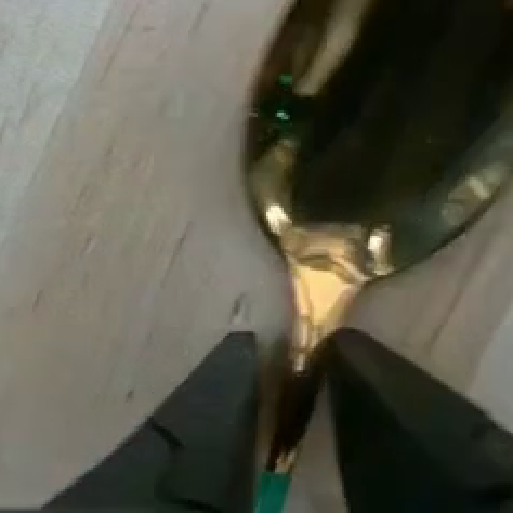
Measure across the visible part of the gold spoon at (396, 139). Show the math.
Actual size ≈ 3.9 cm
Endpoints: (263, 63), (496, 197)
Size in pixels = √((496 − 263)² + (197 − 63)²) = 269 px
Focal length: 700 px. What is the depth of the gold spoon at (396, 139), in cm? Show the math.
Depth = focal length × actual size / size in pixels = 700 × 3.9 / 269 = 10.1 cm
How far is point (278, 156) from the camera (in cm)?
9.9
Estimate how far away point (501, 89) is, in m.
0.10
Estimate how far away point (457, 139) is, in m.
0.10
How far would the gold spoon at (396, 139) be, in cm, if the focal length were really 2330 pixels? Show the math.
Depth = focal length × actual size / size in pixels = 2330 × 3.9 / 269 = 33.8 cm
